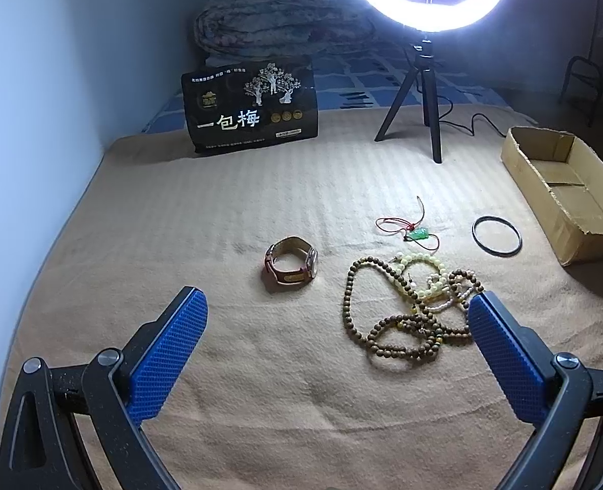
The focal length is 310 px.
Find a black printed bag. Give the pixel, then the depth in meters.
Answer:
(253, 110), 0.511 meters

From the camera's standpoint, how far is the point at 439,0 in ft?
1.088

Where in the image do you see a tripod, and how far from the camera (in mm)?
(428,49), 399 mm

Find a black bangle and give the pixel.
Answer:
(497,236)

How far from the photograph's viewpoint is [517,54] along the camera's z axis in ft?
4.352

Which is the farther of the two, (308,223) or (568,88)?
(568,88)

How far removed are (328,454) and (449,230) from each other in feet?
0.966

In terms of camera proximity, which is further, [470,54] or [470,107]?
[470,54]

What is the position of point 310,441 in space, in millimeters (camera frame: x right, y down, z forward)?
(3, 167, 227)

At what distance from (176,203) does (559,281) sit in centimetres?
54.5

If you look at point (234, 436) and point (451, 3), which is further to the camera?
point (451, 3)

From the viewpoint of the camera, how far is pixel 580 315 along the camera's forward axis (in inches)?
9.72

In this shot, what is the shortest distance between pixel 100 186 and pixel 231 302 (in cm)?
40.2

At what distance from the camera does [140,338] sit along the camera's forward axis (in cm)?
8.3

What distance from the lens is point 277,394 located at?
10.24 inches

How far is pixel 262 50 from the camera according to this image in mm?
1025

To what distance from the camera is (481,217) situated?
37.2 centimetres

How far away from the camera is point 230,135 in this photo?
527 mm

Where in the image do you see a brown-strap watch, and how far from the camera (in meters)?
(291, 266), 0.358 meters

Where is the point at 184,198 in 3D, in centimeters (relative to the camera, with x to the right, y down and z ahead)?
(-18.3, -6.8, 46.4)

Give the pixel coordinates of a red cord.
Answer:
(418, 233)

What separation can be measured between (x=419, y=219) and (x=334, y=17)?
97.7 centimetres
